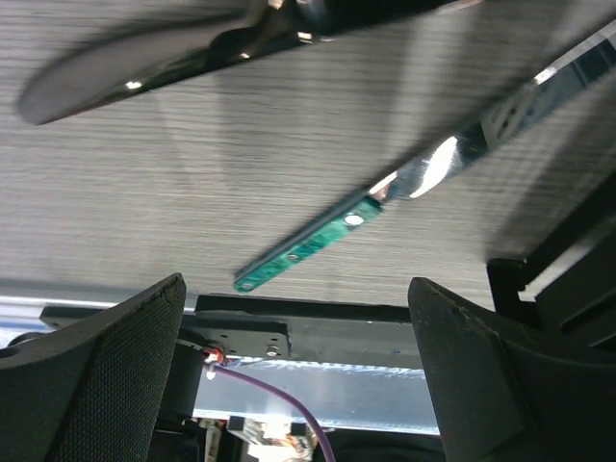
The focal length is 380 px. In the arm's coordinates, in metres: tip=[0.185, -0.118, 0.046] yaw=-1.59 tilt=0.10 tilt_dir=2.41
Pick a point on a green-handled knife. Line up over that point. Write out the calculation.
Green-handled knife: at (589, 62)
Going straight down, the gripper lands at: (306, 207)
Gap right in the image ≈ 0.079 m
Gap up in the image ≈ 0.076 m
Image right, in the arm's axes = (cos(yaw), sin(yaw)) = (cos(-1.59), sin(-1.59)) = (-0.019, -1.000)
Image up, in the arm's axes = (-sin(yaw), cos(yaw)) = (1.000, -0.019)
Move = gap right × image right + gap up × image up = 0.079 × (-0.019, -1.000) + 0.076 × (1.000, -0.019) = (0.074, -0.080) m
Target = tip + move = (0.185, -0.118) + (0.074, -0.080) = (0.259, -0.198) m
Distance to move = √(0.074² + (-0.080)²) = 0.109 m
Lined up to begin with (within 0.02 m)? 0.109 ≥ 0.02, so no
